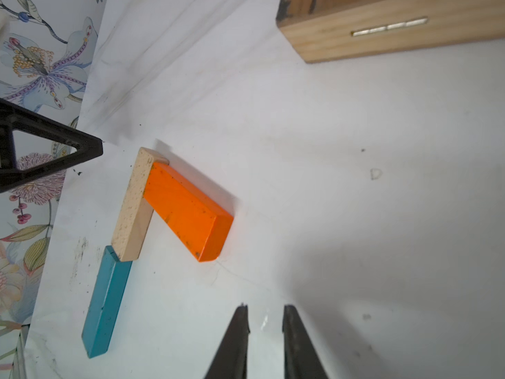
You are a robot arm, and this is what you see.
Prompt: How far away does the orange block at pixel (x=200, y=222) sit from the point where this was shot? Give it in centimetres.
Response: Close to 13.3 cm.

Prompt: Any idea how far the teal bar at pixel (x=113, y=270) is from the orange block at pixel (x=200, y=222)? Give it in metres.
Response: About 0.121 m, straight-line.

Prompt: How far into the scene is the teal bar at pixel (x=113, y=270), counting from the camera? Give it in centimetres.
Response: About 19.7 cm.

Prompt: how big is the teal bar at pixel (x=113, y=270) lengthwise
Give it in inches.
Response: About 3.5 in.

